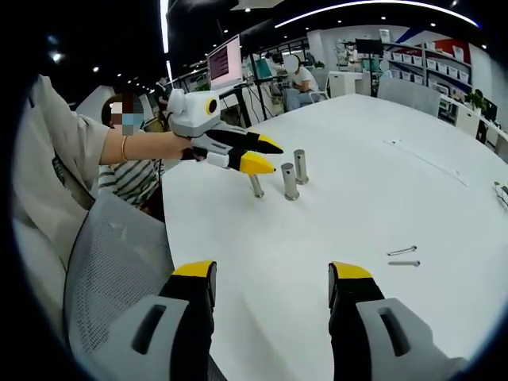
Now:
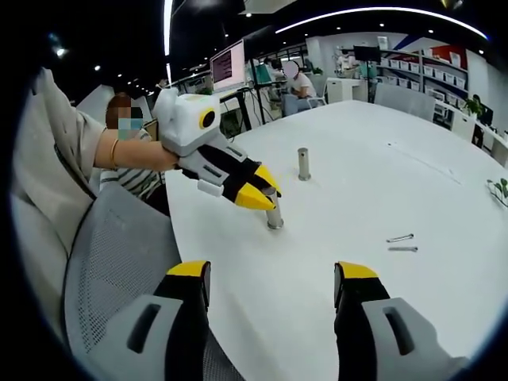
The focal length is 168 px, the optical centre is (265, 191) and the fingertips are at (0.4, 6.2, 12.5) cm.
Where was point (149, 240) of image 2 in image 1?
[144, 250]
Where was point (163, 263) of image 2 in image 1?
[159, 273]
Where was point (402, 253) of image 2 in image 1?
[404, 268]
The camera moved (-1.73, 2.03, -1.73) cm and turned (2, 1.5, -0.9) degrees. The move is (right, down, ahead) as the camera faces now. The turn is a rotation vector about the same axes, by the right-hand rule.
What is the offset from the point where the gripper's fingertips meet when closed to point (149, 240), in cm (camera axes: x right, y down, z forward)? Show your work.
Match in image 1: (144, 250)
Lens distortion: too large to triangulate
Estimated depth ≈ 23.4 cm
Right of the camera ≈ -20.4 cm
Down from the camera ≈ 8.7 cm
From the fingertips = (right, down, depth) - fingertips = (-20.4, 8.7, 23.4) - (0.4, 6.2, 12.5) = (-20.8, 2.5, 10.9) cm
Between the fingers? no
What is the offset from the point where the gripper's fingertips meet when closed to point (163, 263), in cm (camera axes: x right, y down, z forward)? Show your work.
Match in image 1: (159, 273)
Lens distortion: too large to triangulate
Estimated depth ≈ 22.6 cm
Right of the camera ≈ -17.3 cm
Down from the camera ≈ 12.2 cm
From the fingertips = (right, down, depth) - fingertips = (-17.3, 12.2, 22.6) - (0.4, 6.2, 12.5) = (-17.7, 6.0, 10.1) cm
Between the fingers? no
